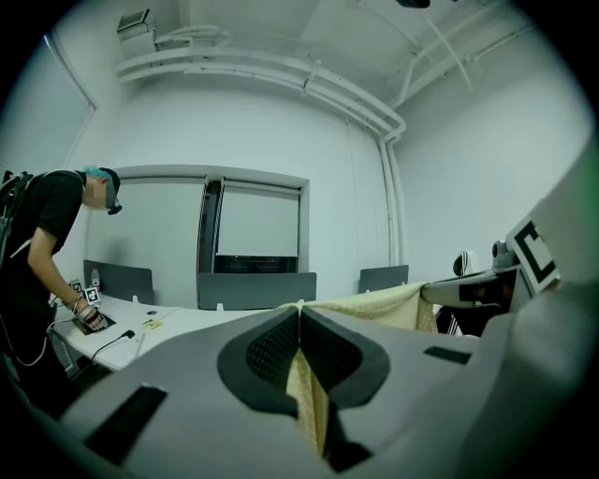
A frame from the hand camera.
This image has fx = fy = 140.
### Which of point (407, 198) and point (230, 145) is the camera farther from?
Of point (407, 198) and point (230, 145), the one farther from the camera is point (407, 198).

### how far away is point (256, 205) from the camera in this shot
A rough figure will do.
The distance between the lens and point (256, 205) is 4 feet.

### So how far away from us is point (421, 260) in this picture? A rough figure will do.
In camera coordinates, point (421, 260) has a depth of 4 feet.

### How far does point (256, 205) sit from point (421, 260)? A rough figure will do.
The actual distance between point (421, 260) and point (256, 205) is close to 6 feet.

### Calculate the distance from point (337, 181) to point (407, 198). A rough figure will do.
A string stretched from point (337, 181) to point (407, 198) would measure 3 feet.

### Point (337, 181) is how far from the camera? A rough figure will do.
Along the camera's viewing axis, point (337, 181) is 4 feet out.

### Report the depth value at point (280, 129). A rough figure will do.
The range from the camera to point (280, 129) is 4 feet.

### Measure point (280, 129) to point (376, 288), straight line. A rough figure will do.
The real-world distance between point (280, 129) and point (376, 288) is approximately 6 feet.

